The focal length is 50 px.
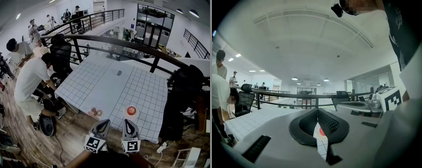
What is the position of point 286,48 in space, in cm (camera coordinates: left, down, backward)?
(185.3, -215.4, -234.4)

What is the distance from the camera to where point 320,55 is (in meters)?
3.121

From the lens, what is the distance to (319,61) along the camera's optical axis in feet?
12.242

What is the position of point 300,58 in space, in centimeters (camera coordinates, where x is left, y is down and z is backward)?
(123.6, -185.5, -340.8)

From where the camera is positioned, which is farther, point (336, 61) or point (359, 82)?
point (359, 82)

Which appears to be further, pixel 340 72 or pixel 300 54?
pixel 340 72

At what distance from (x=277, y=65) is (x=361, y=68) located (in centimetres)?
603.2

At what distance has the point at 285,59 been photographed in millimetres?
3229

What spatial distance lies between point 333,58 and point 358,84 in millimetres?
3881

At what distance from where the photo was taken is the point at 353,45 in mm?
2109

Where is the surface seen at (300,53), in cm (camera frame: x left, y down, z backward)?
(112.0, -199.9, -292.9)

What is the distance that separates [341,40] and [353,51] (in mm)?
1188

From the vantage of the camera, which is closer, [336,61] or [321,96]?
[321,96]

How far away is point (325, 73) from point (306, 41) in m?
3.845

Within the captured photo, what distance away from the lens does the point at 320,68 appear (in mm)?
4498

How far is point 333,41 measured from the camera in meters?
2.110

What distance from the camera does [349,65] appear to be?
3435 mm

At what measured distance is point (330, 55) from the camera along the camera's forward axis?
3114mm

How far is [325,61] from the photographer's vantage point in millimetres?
3673

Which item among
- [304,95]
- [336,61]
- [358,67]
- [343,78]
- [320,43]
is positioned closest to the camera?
[304,95]

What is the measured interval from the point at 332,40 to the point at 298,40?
69.77 inches

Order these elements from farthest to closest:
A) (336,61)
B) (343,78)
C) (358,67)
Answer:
1. (343,78)
2. (336,61)
3. (358,67)

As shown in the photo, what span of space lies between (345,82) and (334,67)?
1.758 metres
